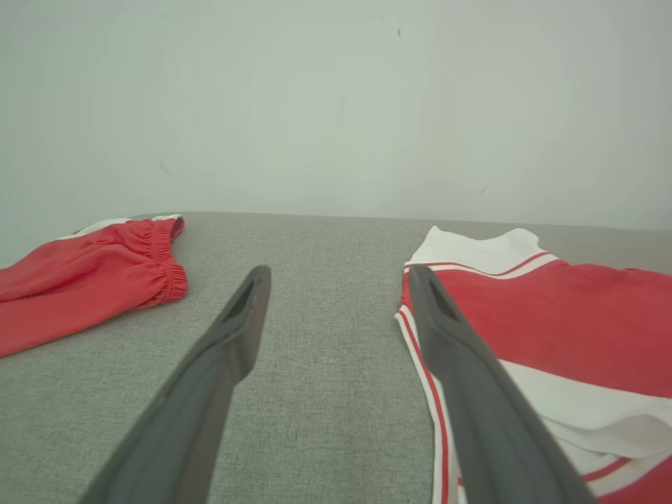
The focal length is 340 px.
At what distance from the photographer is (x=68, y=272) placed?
29.8cm

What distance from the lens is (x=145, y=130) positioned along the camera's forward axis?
23.22 inches

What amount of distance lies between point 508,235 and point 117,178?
25.85 inches

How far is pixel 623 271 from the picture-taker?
1.075ft

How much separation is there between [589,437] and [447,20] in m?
0.566

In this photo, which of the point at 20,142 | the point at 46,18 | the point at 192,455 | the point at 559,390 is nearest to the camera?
the point at 192,455

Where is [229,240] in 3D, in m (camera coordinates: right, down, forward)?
(-0.125, -0.013, 0.399)

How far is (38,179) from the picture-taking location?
62.5 centimetres

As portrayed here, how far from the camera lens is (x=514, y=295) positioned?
0.967ft

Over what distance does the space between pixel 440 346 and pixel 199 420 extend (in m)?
0.056

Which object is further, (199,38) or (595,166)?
(595,166)

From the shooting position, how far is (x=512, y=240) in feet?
1.236

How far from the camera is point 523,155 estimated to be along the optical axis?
602 millimetres

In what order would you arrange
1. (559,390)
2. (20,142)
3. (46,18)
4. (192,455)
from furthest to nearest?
(20,142) → (46,18) → (559,390) → (192,455)

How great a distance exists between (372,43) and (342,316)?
0.457 m

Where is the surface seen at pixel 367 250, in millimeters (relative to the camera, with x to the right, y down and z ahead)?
(35, -2, 379)

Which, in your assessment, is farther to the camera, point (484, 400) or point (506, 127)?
point (506, 127)

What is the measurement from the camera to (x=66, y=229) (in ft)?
2.187

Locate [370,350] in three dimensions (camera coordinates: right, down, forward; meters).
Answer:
(0.026, 0.073, 0.249)

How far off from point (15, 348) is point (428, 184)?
0.596 meters

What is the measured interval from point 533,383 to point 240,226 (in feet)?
1.167

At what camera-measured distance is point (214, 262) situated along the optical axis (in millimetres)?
353

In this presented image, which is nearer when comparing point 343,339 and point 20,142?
point 343,339
